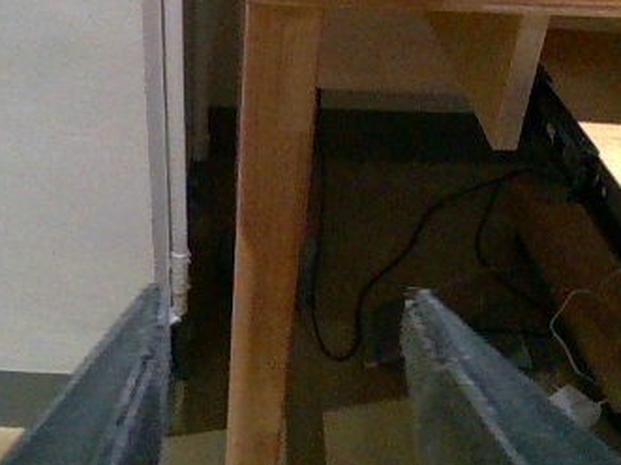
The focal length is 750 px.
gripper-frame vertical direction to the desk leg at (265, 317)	down
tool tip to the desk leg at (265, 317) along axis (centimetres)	28.7
